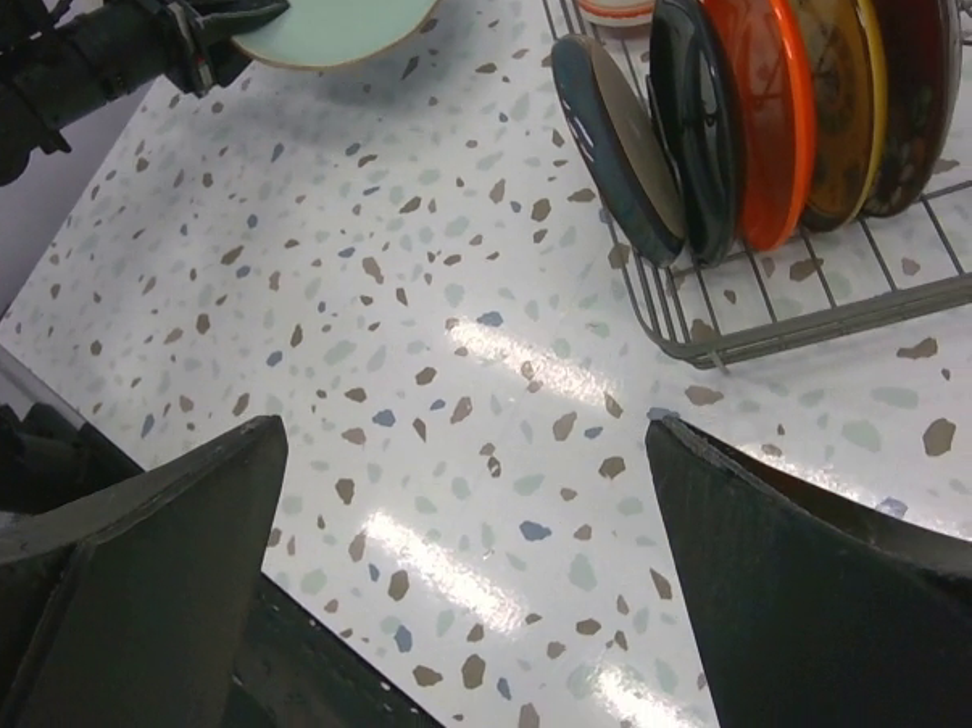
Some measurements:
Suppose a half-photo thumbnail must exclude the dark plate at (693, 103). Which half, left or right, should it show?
left
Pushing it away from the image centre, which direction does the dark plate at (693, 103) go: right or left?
right
